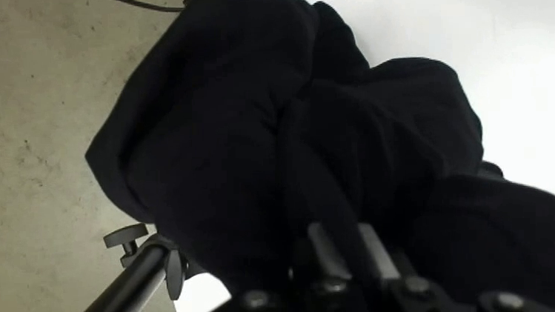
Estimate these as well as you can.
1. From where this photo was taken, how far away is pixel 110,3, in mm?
1397
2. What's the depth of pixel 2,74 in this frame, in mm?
1441
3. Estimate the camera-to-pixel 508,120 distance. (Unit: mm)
626
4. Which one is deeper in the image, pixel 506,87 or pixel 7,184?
pixel 7,184
